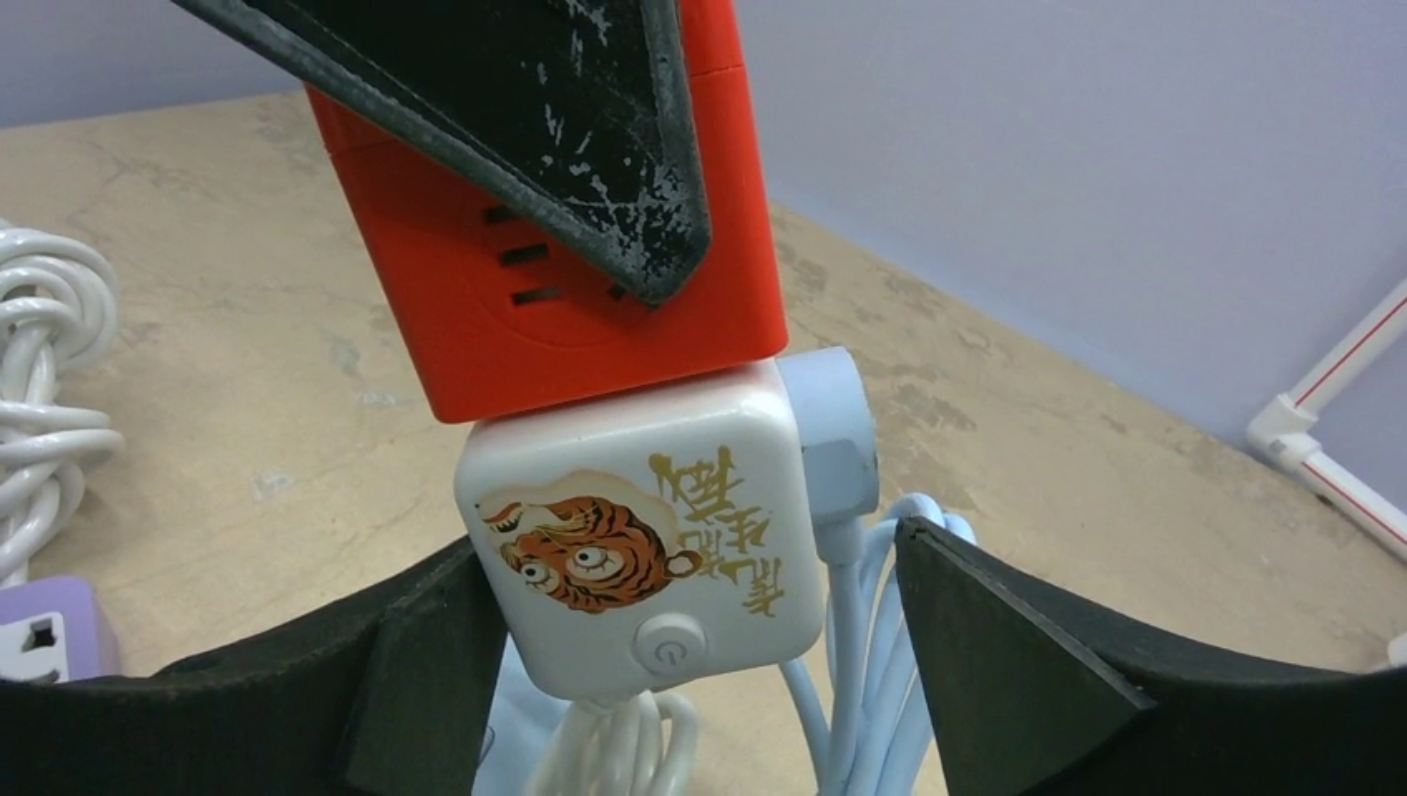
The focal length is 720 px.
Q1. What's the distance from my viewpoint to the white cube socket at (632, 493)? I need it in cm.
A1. Looks like 10.5 cm.

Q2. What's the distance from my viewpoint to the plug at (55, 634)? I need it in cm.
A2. Looks like 22.0 cm.

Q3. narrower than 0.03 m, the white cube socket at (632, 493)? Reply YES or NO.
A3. NO.

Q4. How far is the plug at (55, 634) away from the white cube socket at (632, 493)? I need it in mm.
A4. ~231 mm

